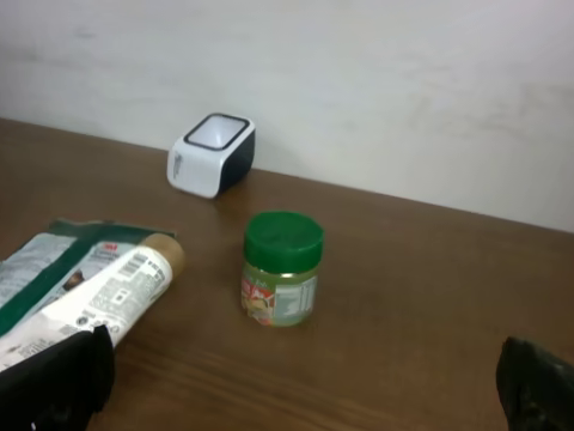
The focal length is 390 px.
[INFO] lens-to-jar at [282, 268] distance: 30.7 centimeters.
[INFO] 3D dist the surface at [68, 353] to the jar at [282, 268]: 23.1 centimeters.
[INFO] closest between the scanner at [211, 153] and the surface at [68, 353]: The surface at [68, 353].
[INFO] the surface at [455, 241] vs the surface at [80, 26] nearer: The surface at [455, 241].
[INFO] line length the surface at [80, 26] to the scanner at [211, 153]: 35.6 centimeters.
[INFO] the surface at [84, 20] distance from viewpoint: 64.4 centimeters.
[INFO] depth at the surface at [234, 111]: 63.6 centimeters.
[INFO] distance the surface at [234, 111] to the surface at [455, 241]: 39.0 centimeters.
